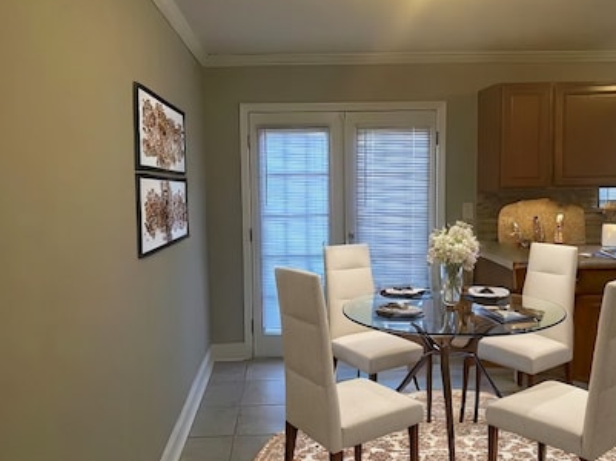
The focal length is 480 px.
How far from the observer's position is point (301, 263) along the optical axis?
4.05 meters

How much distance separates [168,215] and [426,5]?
6.23 ft

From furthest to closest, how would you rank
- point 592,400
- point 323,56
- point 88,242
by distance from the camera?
1. point 323,56
2. point 592,400
3. point 88,242

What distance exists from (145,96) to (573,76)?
3429 millimetres

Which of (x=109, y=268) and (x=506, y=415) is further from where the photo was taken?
(x=506, y=415)

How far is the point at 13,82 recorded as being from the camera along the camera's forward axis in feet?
3.67

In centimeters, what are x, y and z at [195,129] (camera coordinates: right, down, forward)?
(-84, -75, 348)

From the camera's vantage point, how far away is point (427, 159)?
3.96 meters

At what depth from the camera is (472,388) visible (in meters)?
3.55

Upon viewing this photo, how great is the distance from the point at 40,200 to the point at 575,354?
344cm

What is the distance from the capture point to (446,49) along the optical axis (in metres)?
3.72

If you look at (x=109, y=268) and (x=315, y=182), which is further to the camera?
(x=315, y=182)

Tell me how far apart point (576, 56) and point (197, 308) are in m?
3.58

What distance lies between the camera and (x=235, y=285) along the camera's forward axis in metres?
4.06

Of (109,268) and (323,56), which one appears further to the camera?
(323,56)

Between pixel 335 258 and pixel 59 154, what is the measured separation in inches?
80.4

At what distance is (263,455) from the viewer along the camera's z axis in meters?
2.69

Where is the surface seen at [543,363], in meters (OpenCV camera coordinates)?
(1.32, 0.74, 2.79)

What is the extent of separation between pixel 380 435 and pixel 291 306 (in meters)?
0.67

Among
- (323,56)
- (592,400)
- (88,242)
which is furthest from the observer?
(323,56)

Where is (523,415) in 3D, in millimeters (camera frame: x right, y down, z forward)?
(898, 770, 2090)

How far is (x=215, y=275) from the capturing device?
4.02 meters

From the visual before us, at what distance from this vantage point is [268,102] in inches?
151
